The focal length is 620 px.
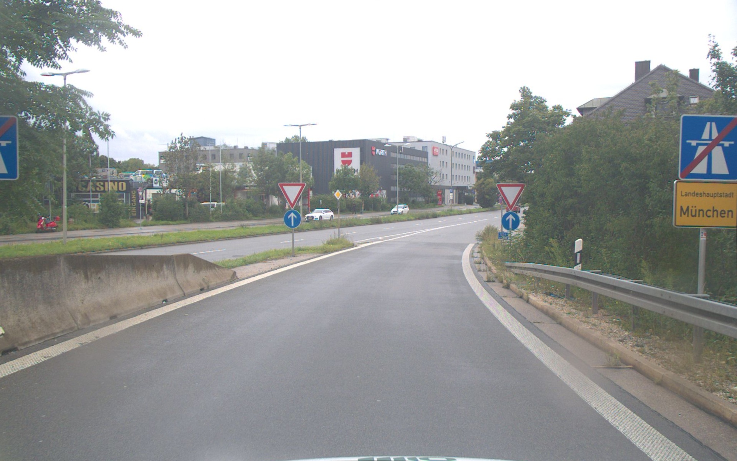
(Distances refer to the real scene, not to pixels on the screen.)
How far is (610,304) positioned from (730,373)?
5.23m

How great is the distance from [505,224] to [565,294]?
1134 centimetres

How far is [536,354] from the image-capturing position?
767 centimetres

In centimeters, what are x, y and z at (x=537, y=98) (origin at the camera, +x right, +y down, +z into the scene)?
(655, -493, 2500)

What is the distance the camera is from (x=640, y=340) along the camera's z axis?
8.04 metres

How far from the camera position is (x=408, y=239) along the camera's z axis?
40.6 meters

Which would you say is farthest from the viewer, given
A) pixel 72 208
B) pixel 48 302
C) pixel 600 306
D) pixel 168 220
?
pixel 168 220

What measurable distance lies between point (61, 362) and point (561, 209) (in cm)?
1619

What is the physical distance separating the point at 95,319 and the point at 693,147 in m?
8.54

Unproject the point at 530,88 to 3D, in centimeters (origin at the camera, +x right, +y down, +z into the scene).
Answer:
(638, -540, 2534)

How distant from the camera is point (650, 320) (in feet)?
29.4

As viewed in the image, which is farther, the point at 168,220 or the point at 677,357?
the point at 168,220

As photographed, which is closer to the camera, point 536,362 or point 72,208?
point 536,362

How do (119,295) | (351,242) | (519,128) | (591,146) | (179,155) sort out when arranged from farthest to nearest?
(179,155) > (351,242) > (519,128) > (591,146) > (119,295)

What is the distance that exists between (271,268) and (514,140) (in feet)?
35.7

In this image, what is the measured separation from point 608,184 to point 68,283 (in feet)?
42.0

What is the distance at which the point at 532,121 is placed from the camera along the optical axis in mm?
23887

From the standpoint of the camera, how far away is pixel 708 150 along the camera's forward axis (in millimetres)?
8296

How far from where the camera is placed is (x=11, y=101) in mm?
9111

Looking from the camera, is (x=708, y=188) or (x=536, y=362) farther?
(x=708, y=188)

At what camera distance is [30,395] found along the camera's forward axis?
5.43m

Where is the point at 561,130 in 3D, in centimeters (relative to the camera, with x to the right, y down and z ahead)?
(641, -313, 2122)

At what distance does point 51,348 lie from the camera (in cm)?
727
